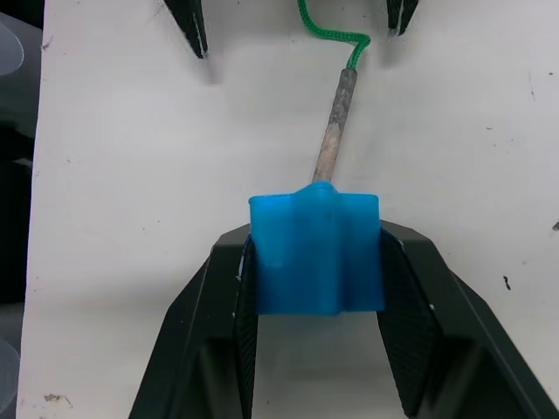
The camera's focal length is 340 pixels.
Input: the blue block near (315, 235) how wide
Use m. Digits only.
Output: 0.030
